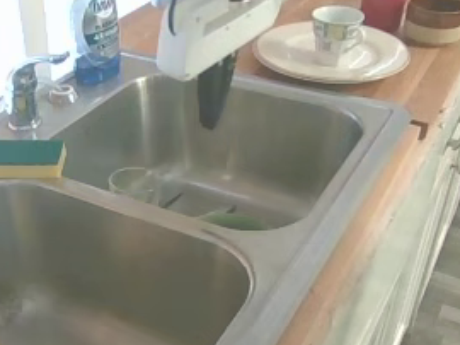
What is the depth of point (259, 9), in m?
0.739
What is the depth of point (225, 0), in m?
0.668
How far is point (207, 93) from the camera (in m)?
0.756
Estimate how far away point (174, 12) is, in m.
0.628
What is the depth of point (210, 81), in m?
0.742
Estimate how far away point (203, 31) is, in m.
0.661
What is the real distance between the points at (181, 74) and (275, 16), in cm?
18.6
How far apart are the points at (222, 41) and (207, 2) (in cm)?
6.2
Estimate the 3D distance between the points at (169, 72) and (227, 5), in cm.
9.1
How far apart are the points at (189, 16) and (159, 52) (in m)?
0.050
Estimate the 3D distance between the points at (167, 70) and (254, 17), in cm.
14.0
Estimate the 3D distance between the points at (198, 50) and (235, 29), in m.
0.073
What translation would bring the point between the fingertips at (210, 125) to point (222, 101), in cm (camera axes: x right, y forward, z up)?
1.1, -2.6, 2.5
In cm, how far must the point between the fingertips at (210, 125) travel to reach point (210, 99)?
4.3
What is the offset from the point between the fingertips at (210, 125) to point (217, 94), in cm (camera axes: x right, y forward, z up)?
0.3, -4.4, 3.0
